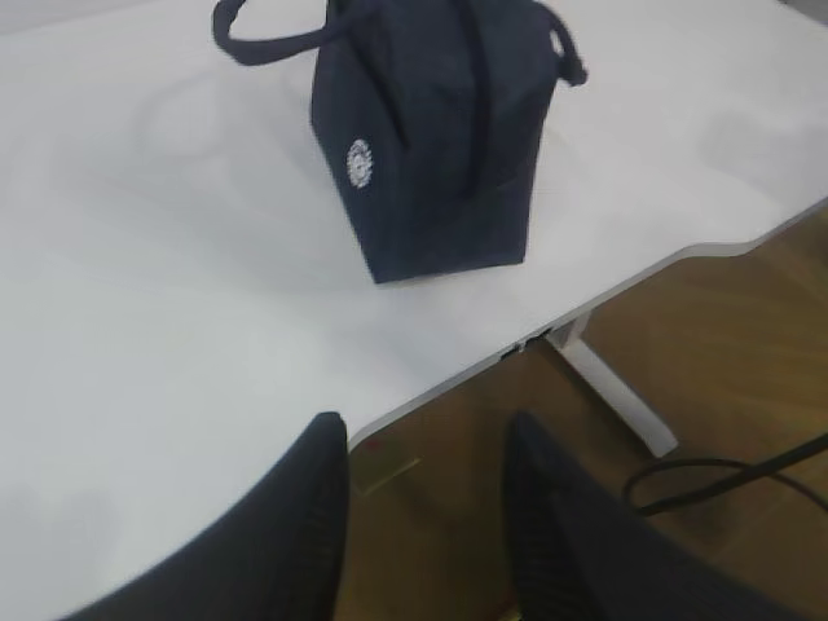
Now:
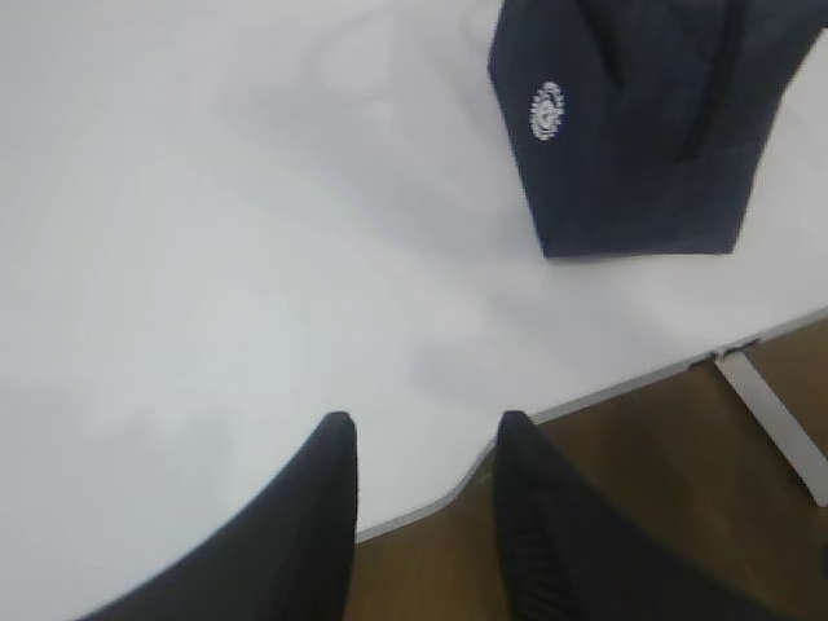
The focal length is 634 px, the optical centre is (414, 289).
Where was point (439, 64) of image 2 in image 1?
[266, 122]
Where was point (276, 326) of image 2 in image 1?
[143, 381]
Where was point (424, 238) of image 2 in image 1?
[272, 282]
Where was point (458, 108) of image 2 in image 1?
[288, 161]
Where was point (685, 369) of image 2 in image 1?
[498, 360]
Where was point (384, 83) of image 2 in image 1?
[217, 144]
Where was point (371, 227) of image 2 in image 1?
[222, 277]
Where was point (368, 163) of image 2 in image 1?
[211, 220]
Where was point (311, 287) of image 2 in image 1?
[172, 340]
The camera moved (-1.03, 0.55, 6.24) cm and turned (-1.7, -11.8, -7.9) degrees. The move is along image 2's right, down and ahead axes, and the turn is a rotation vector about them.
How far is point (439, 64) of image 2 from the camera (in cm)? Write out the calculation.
In image 1: (266, 122)
Lens distortion: small
Corrected for the turn = (266, 122) rotated by (1.7, 11.8, 7.9) degrees = (423, 96)
Parallax in y = 96 − 64 = 32 px
Pixels from centre = 96 − 289 = -193 px
Depth = (focal length × move down − pixels from centre × move ahead) ÷ parallax = (634 × 0.55 − (-193) × 6.24) ÷ 32 = (348.7 − (-1204.32)) ÷ 32 = 1553.02 ÷ 32 = 48.5 cm
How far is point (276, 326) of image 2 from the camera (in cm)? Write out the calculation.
In image 1: (143, 381)
Lens distortion: small
Corrected for the turn = (143, 381) rotated by (1.7, 11.8, 7.9) degrees = (279, 330)
Parallax in y = 330 − 326 = 4 px, too small to triangulate
Depth by eye ≈ 34.7 cm
